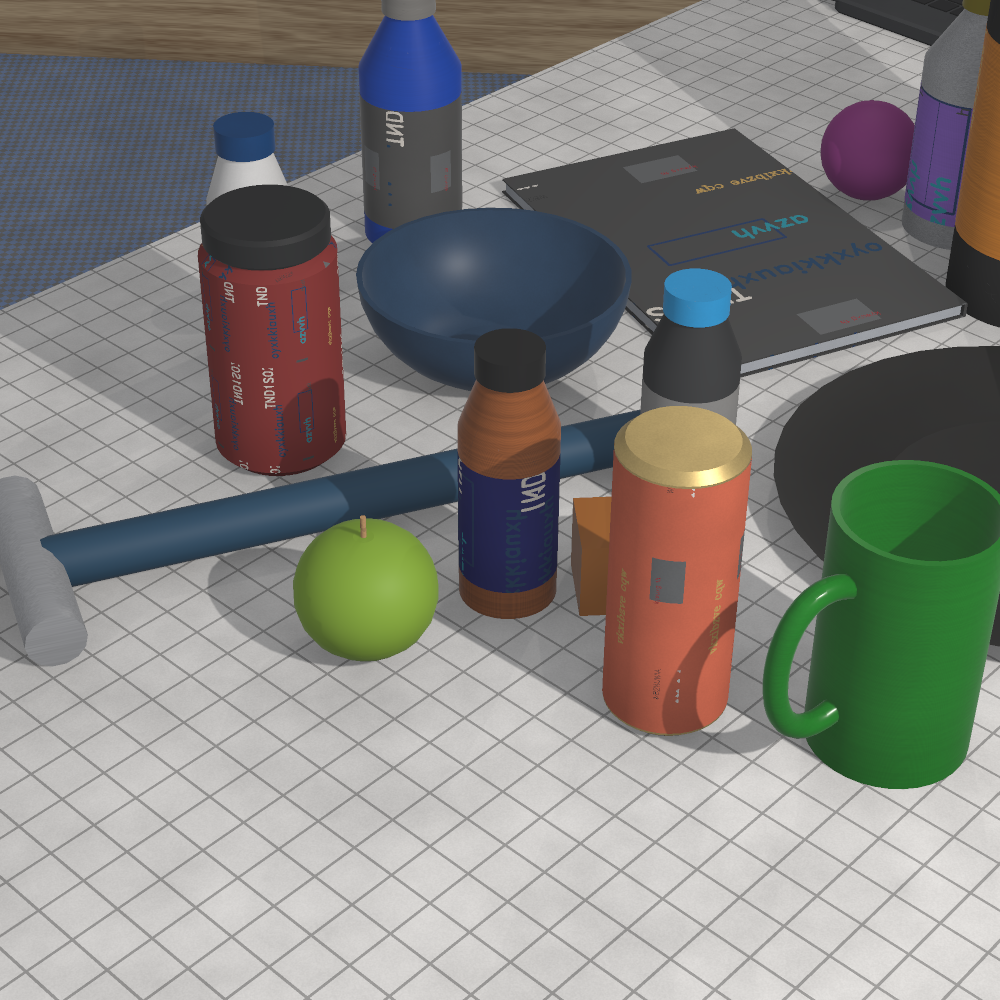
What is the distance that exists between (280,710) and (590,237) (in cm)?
35.6

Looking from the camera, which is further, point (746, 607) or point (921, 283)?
point (921, 283)

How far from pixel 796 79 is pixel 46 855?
0.82m

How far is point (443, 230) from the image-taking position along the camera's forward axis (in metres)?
1.08

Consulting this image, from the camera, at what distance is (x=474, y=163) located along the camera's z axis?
1240 millimetres

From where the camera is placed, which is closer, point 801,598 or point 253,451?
point 801,598

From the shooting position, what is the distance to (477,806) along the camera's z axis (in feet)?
2.57

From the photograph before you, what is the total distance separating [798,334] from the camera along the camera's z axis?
1.06 meters

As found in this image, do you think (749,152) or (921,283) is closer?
(921,283)

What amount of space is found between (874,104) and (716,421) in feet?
1.57

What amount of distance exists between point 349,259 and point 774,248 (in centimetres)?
24.5

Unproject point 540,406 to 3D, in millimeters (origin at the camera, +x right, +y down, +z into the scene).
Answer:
(17, -39, 824)

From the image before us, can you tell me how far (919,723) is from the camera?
0.77m

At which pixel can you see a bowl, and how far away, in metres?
[492,288], 1.085 metres

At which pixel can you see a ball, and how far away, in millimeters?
(868, 150), 1162 millimeters

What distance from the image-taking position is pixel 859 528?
2.591 feet

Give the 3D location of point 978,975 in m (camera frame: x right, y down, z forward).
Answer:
(0.174, 0.173, 0.714)

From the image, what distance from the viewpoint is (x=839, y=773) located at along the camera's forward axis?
2.619 ft

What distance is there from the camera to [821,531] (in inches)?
35.69
